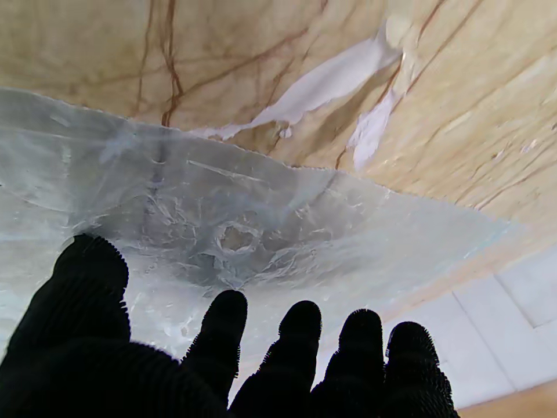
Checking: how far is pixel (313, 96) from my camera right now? 4 inches
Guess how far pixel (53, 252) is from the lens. 4 inches
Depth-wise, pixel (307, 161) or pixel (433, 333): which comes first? Pixel (307, 161)
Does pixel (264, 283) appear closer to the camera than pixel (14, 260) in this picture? No
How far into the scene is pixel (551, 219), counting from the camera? 10 inches
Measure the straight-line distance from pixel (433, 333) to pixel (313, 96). 16 inches
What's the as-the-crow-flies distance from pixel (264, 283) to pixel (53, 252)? 4 inches
